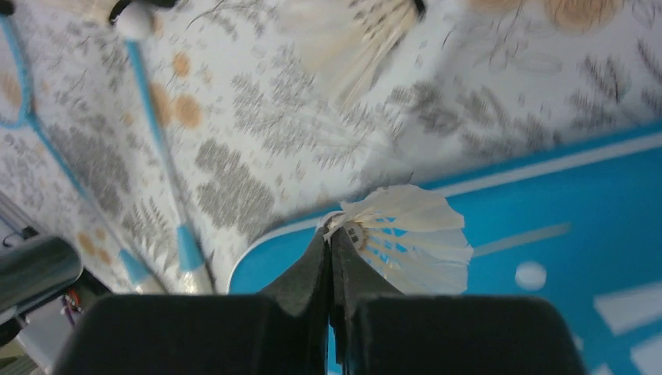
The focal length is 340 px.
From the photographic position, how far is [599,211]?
16.8 cm

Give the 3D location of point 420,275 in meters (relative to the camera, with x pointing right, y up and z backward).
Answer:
(0.039, -0.038, -0.152)

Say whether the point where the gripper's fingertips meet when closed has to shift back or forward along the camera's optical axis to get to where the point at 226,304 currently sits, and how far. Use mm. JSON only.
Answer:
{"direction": "back", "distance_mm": 117}

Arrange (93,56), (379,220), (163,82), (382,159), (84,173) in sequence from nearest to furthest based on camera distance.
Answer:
(379,220) < (382,159) < (163,82) < (93,56) < (84,173)

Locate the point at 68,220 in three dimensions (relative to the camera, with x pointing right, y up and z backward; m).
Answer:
(-0.387, -0.043, -0.485)

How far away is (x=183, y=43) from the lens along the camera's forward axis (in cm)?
27.0

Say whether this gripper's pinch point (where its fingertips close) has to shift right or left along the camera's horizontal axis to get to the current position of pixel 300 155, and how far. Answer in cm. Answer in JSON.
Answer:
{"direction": "left", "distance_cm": 2.4}

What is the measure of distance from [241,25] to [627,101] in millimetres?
233

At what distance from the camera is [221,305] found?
33 millimetres

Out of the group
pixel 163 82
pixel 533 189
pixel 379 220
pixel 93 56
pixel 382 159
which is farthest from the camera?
pixel 93 56

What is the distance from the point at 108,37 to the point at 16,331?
0.437 meters

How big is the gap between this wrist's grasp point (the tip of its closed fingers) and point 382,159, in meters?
0.092

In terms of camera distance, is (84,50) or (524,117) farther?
(84,50)

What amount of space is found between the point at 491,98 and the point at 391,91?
0.057 m

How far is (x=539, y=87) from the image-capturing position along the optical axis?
0.172 metres

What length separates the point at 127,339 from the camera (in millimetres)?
31

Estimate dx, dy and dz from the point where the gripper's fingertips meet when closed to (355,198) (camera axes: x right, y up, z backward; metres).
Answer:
(0.016, 0.013, -0.097)

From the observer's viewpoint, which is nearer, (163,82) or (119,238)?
(163,82)

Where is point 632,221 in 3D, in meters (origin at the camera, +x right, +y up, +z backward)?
(0.146, -0.015, -0.164)

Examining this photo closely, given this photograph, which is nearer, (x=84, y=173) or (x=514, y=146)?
(x=514, y=146)

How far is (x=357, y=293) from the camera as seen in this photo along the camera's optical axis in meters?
0.075

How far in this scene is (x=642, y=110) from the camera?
156 millimetres

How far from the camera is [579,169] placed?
0.165 metres

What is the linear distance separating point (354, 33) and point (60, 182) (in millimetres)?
465

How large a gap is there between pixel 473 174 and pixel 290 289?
151 millimetres

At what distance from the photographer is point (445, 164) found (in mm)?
207

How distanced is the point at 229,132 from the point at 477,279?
216mm
